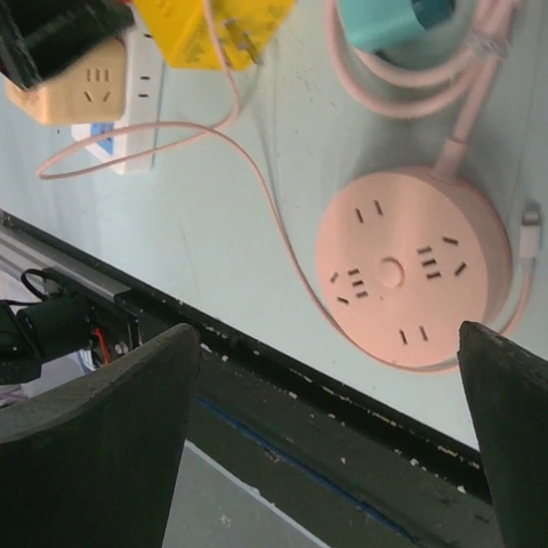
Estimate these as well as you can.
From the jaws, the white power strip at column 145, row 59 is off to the left as seen in the photo.
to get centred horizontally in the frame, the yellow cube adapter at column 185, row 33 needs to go right.
